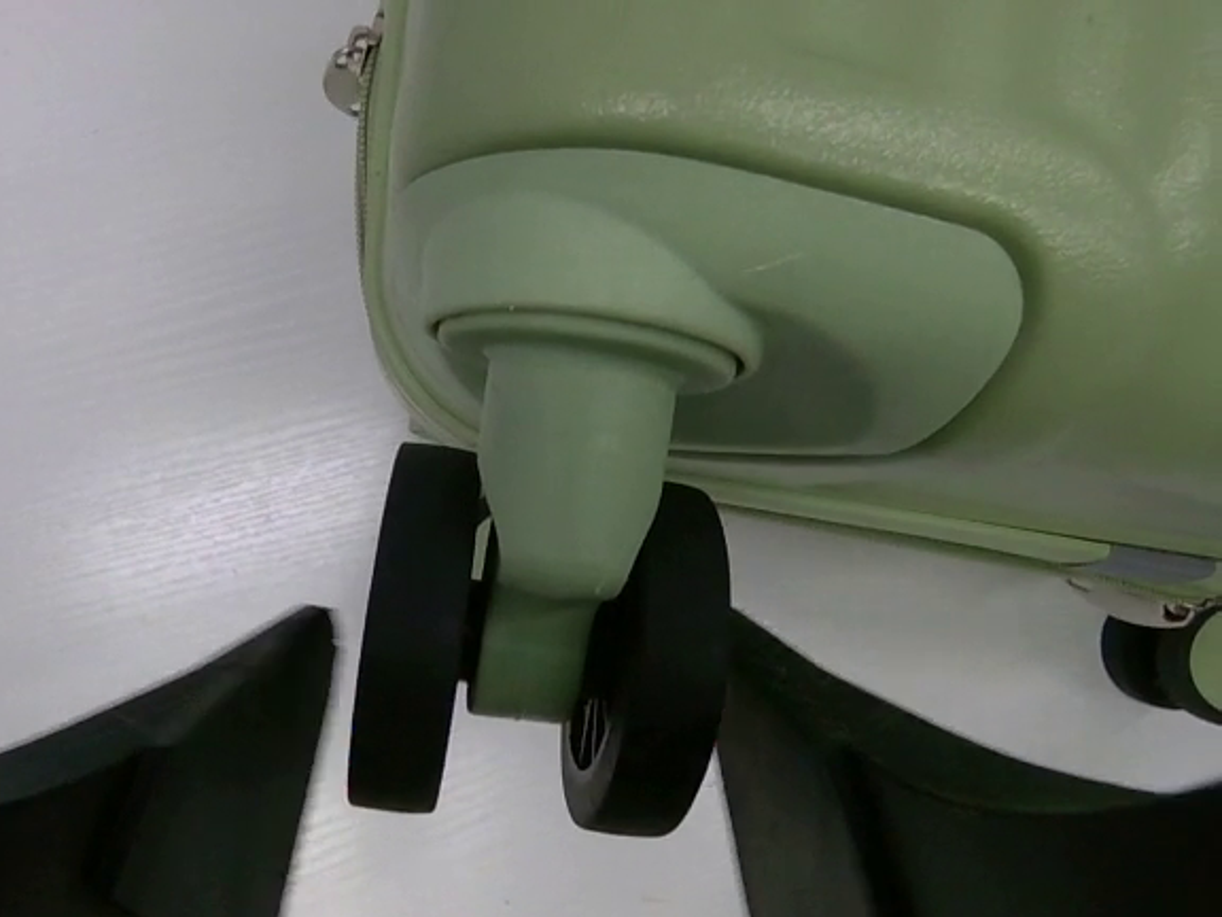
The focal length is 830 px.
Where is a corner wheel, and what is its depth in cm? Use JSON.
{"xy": [421, 637], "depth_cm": 11.2}
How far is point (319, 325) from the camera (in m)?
0.32
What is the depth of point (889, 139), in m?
0.09
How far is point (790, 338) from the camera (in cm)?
10.1
